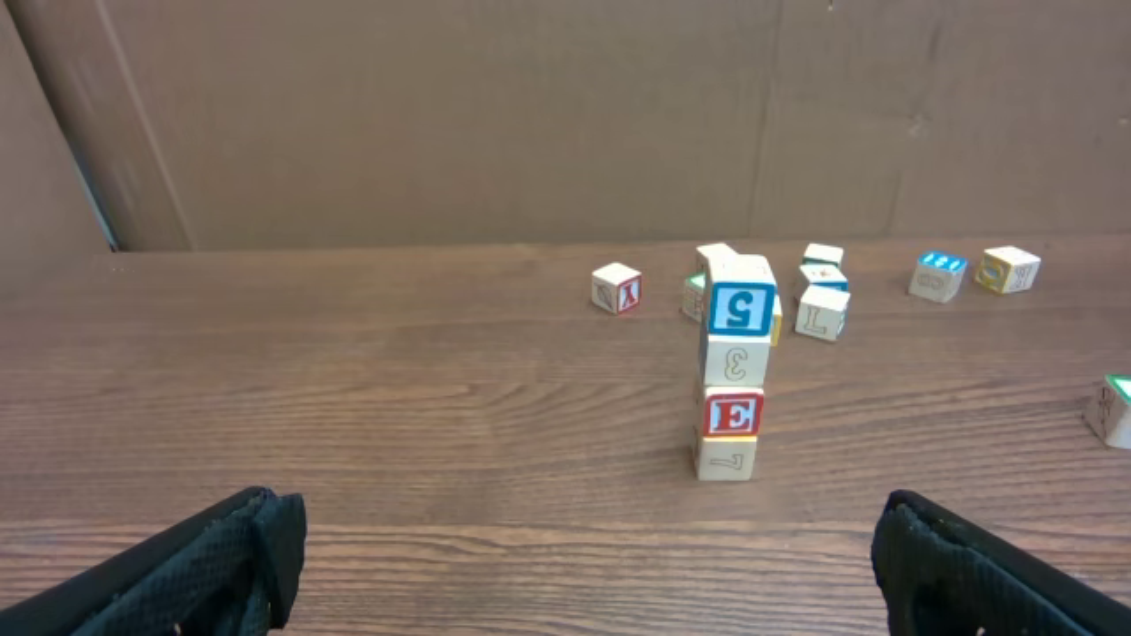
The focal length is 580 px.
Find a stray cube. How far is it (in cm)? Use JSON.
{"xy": [941, 271], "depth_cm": 47.1}
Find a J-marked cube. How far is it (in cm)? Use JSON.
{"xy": [619, 288], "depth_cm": 46.9}
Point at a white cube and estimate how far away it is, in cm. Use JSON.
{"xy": [822, 255], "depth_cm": 49.7}
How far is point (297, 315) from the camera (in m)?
0.501
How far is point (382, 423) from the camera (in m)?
0.373
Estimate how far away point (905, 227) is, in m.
0.605
